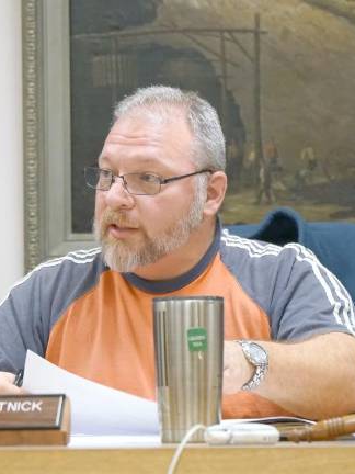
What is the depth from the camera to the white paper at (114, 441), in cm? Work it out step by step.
Opposite edges: (69, 442), (160, 441)
True size across the view ≈ 13.0 cm
Size in pixels = √((160 - 69)² + (442 - 441)²) = 91 px
Focal length ≈ 3120 px
Depth = focal length · true size / size in pixels = 3120 · 13.0 / 91 = 445.7 cm
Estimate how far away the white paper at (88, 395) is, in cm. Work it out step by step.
Opposite edges: (22, 378), (158, 434)
True size across the view ≈ 21.9 cm
Size in pixels = √((158 - 22)² + (434 - 378)²) = 147 px
Depth = focal length · true size / size in pixels = 3120 · 21.9 / 147 = 464.8 cm
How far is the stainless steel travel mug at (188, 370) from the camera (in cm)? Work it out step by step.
Opposite edges: (179, 297), (179, 443)
True size across the view ≈ 20.5 cm
Size in pixels = 443 - 297 = 146 px
Depth = focal length · true size / size in pixels = 3120 · 20.5 / 146 = 438.1 cm
